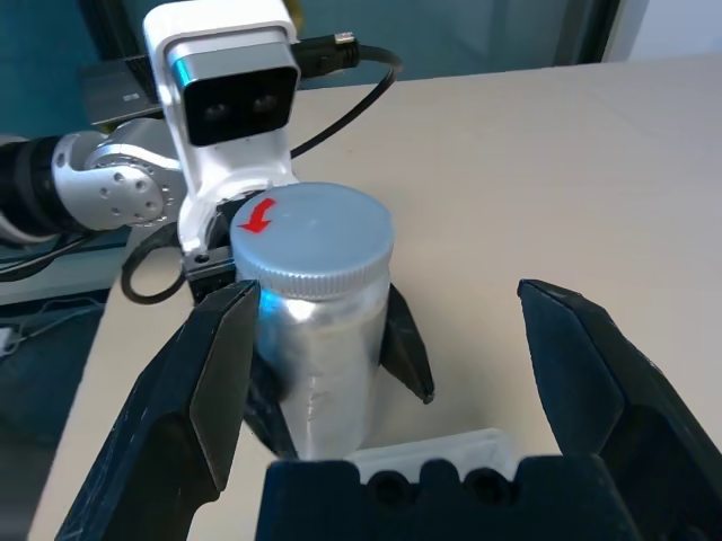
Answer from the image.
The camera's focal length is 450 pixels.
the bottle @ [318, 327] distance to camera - 6 in
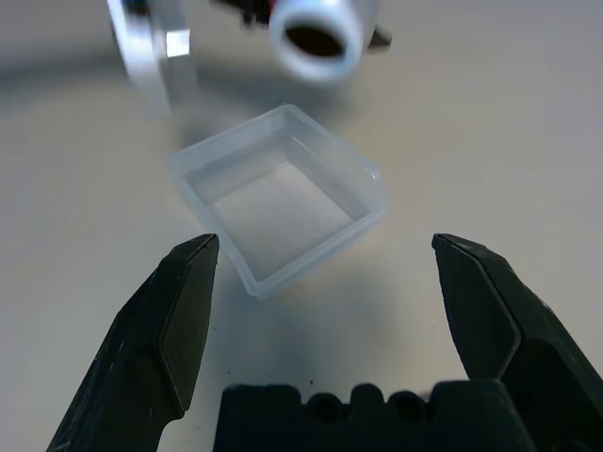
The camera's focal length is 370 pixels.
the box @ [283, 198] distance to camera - 11 in
